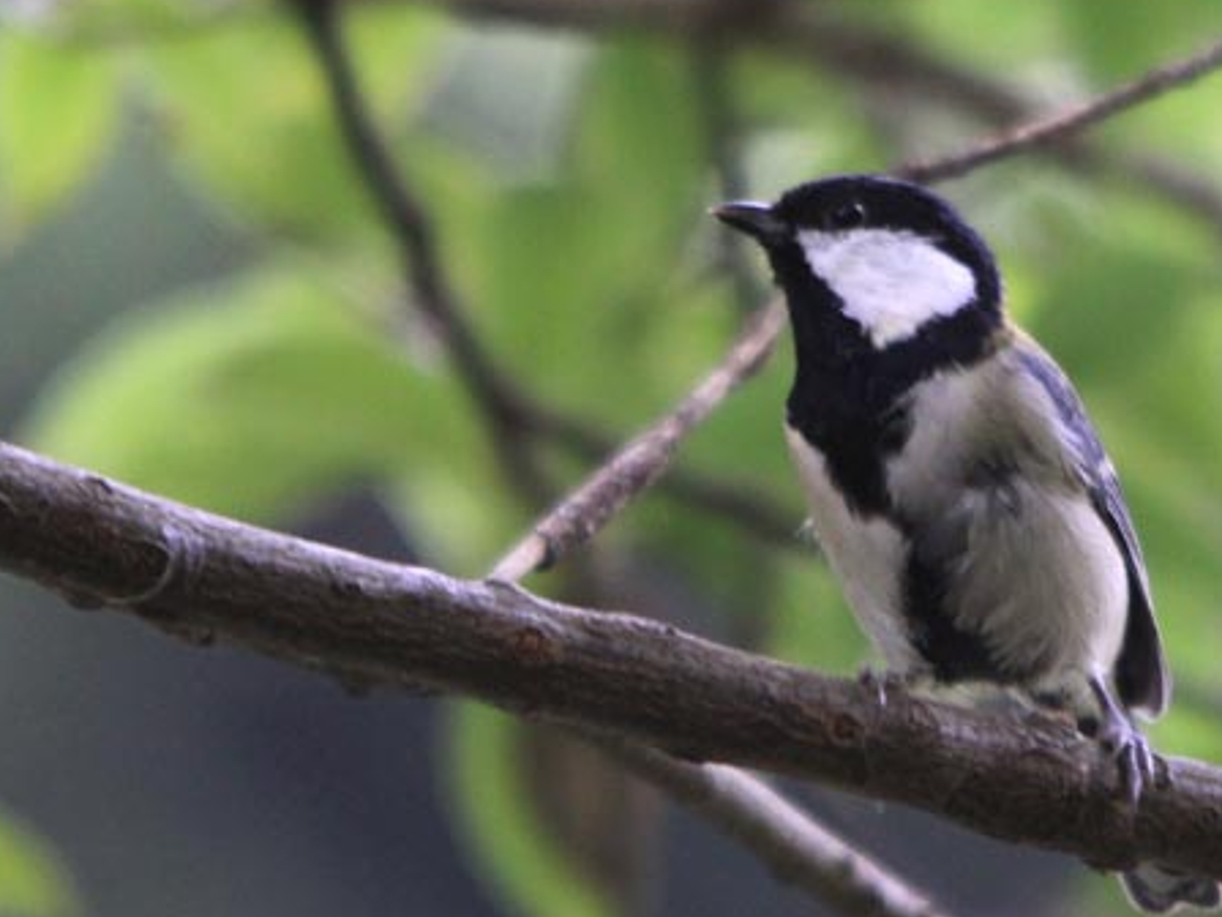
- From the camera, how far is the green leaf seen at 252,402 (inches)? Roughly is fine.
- 33 in
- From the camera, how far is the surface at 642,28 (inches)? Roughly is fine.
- 34 in
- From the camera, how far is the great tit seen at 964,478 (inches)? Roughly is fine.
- 28 in
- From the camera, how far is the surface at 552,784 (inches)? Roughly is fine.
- 35 in
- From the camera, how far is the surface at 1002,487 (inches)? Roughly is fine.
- 28 in
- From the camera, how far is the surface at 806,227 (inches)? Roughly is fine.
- 30 in
